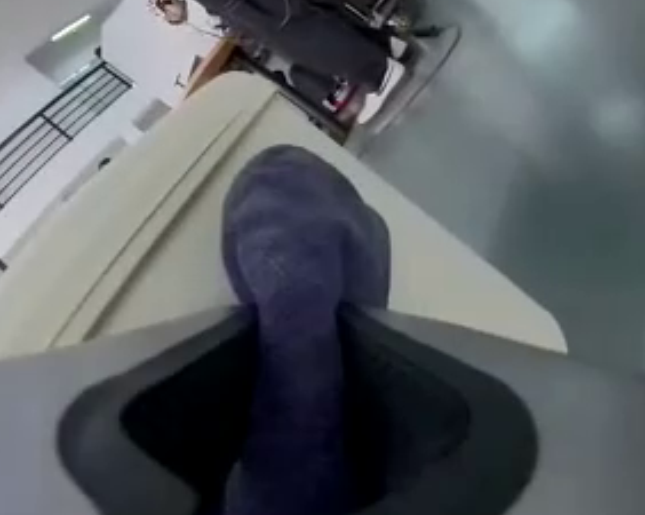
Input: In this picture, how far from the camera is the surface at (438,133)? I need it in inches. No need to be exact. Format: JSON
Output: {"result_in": 31}
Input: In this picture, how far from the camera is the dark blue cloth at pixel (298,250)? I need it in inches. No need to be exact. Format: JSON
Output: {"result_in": 4}
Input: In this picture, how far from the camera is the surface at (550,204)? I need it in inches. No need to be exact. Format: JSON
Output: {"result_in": 16}
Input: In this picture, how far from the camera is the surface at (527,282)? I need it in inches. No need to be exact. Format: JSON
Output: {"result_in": 16}
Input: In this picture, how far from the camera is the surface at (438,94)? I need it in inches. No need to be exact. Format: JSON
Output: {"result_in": 35}
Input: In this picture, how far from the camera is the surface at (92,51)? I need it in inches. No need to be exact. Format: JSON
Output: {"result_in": 199}
